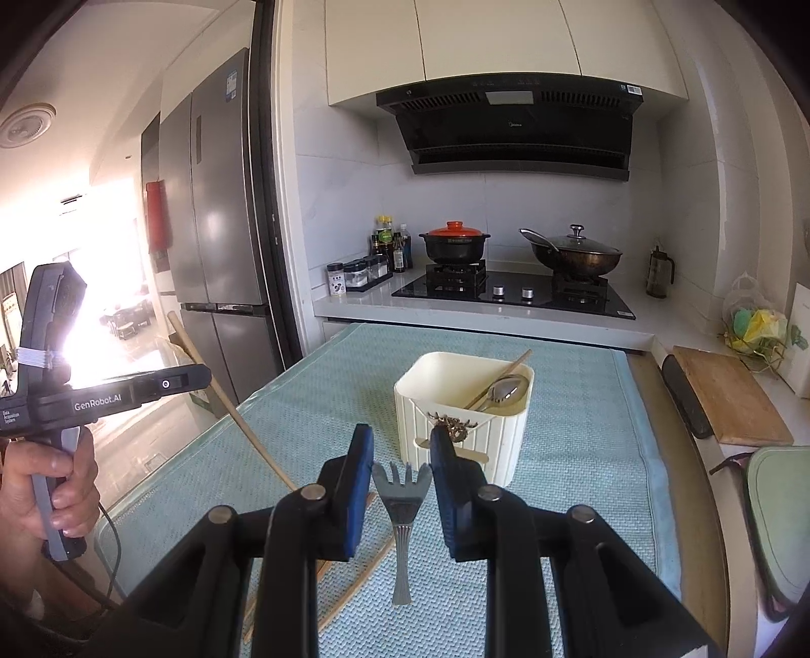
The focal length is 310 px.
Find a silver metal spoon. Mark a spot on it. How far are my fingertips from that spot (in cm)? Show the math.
Where the fingertips would meet: at (402, 435), depth ≈ 12.9 cm
Silver metal spoon: at (510, 387), depth ≈ 40.0 cm
Forward = object depth - fingertip depth = 40.0 - 12.9 = 27.1 cm
Right of the fingertips ≈ 14.8 cm
Down from the fingertips ≈ 1.4 cm
Total distance = sqrt(forward^2 + right^2 + down^2) = sqrt(27.1^2 + 14.8^2 + 1.4^2) = 30.9 cm
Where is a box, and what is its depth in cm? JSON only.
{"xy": [437, 387], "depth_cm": 45.5}
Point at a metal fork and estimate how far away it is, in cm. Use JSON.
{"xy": [403, 499], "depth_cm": 11.1}
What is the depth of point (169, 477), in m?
0.384
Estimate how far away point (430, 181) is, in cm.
121.7
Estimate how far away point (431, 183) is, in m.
1.221
